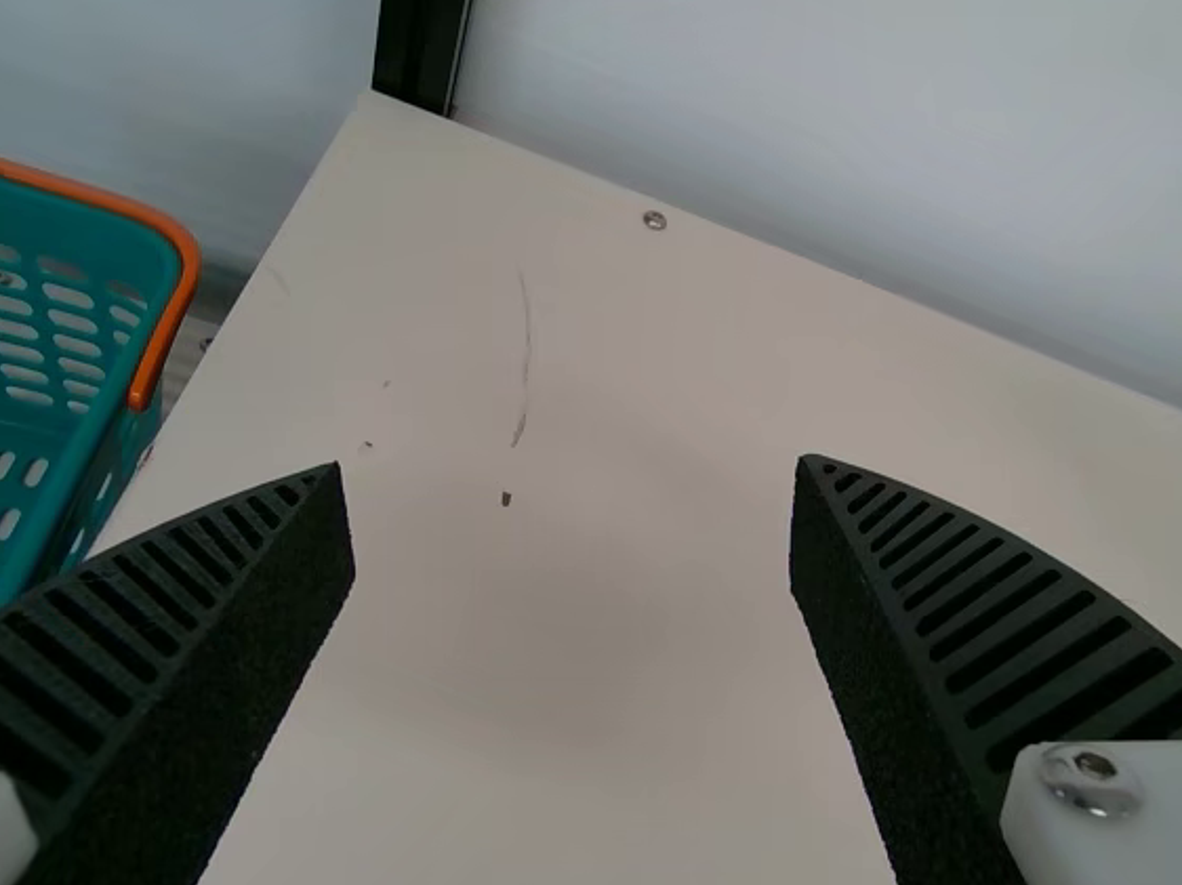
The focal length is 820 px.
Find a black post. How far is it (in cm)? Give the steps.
Pixel: (419, 38)
Opposite edges: (378, 31), (460, 47)
Size in the image = √((460 − 378)² + (47 − 31)²) = 84 px
Physical size ≈ 4.1 cm
Distance from the camera = focal length × physical size / size in the image = 820 × 4.1 / 84 = 40.0 cm
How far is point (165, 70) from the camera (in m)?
0.480
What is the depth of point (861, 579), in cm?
10.0
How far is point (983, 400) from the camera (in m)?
0.482
